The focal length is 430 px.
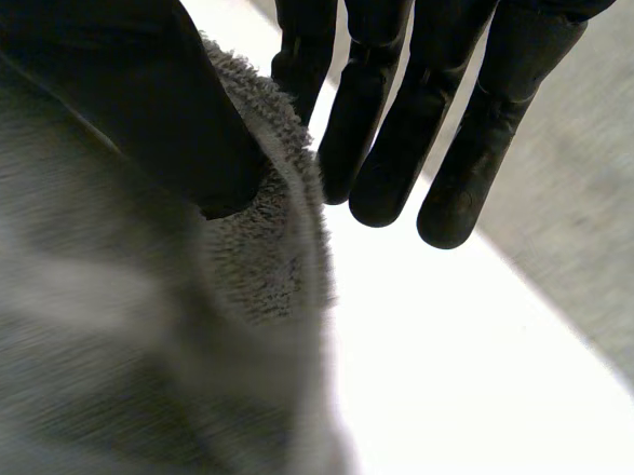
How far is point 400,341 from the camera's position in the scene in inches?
12.87

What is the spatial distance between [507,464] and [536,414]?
0.297 ft

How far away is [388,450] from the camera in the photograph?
0.250 meters

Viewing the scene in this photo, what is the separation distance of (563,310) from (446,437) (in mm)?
405

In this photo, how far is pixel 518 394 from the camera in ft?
1.243

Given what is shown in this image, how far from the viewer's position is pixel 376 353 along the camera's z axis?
0.301m

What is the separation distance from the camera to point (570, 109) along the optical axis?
1.749 feet

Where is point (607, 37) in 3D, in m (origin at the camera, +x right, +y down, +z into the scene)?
(0.342, -0.236, 0.497)

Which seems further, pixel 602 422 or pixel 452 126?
pixel 452 126

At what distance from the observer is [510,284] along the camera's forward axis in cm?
55.7

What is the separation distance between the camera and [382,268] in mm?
384

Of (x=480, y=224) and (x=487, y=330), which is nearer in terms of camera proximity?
(x=487, y=330)

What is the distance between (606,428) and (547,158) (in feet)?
1.071

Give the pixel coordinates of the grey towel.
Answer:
[135,336]

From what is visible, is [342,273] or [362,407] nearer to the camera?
[362,407]

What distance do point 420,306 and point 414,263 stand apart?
0.058 meters

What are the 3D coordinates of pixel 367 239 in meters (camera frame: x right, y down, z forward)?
(0.048, 0.001, 0.403)

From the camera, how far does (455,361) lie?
35.3 cm
